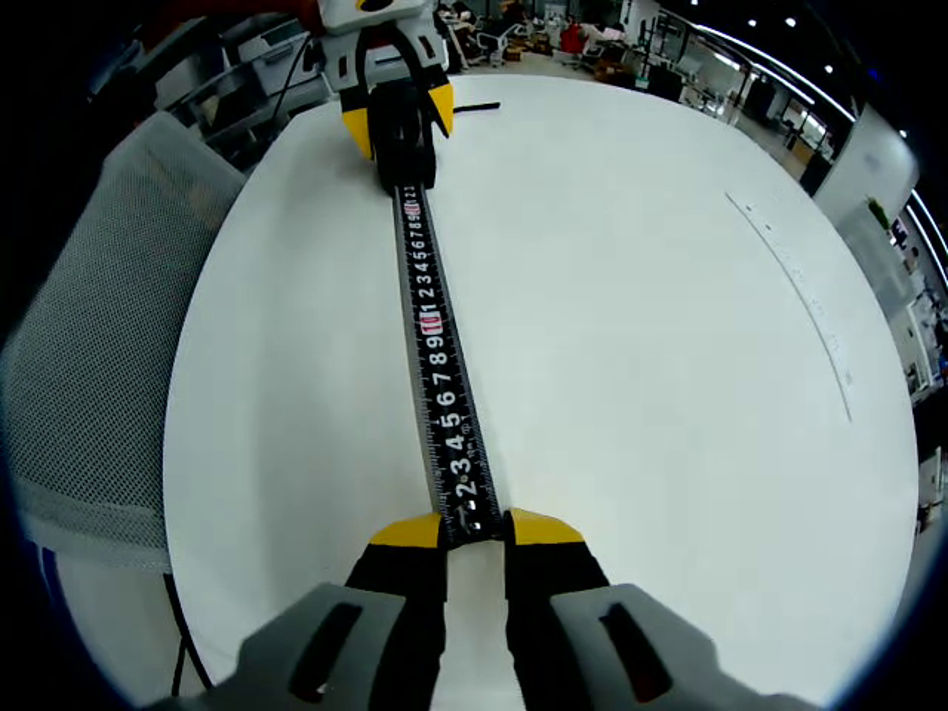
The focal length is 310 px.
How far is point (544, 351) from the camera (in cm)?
15.9
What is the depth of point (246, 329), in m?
0.167
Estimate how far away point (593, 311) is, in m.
0.170
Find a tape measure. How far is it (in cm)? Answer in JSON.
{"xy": [449, 428], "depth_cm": 13.0}
